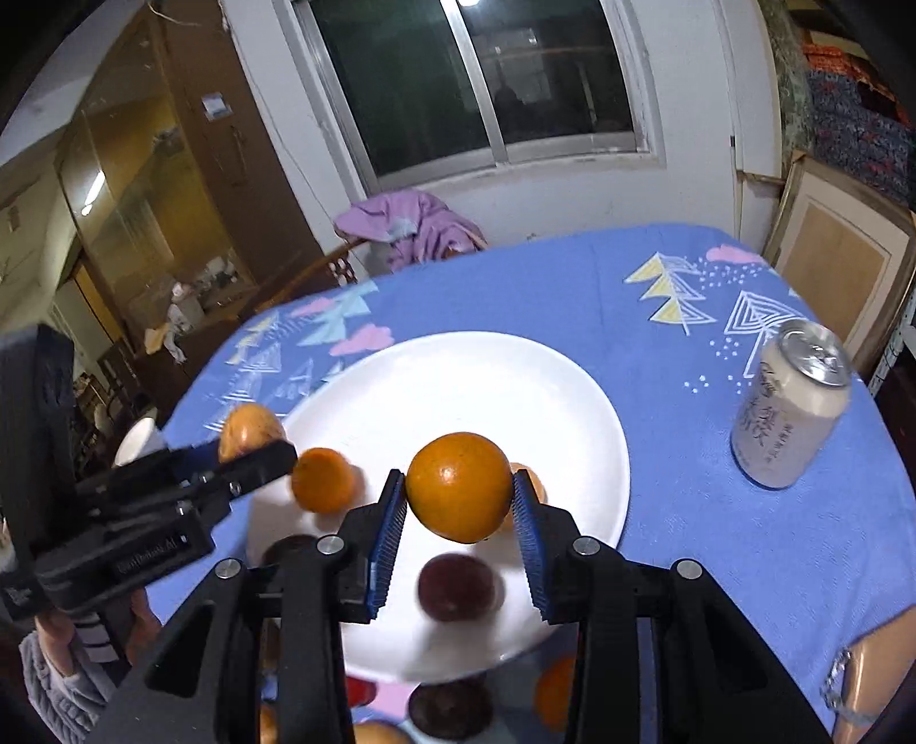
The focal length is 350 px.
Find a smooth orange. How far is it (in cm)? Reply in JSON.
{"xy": [459, 485], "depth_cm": 10.7}
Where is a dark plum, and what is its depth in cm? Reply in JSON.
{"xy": [456, 586], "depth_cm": 14.2}
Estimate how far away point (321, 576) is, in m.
0.064
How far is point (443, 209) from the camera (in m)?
0.919
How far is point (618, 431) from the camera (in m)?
0.183
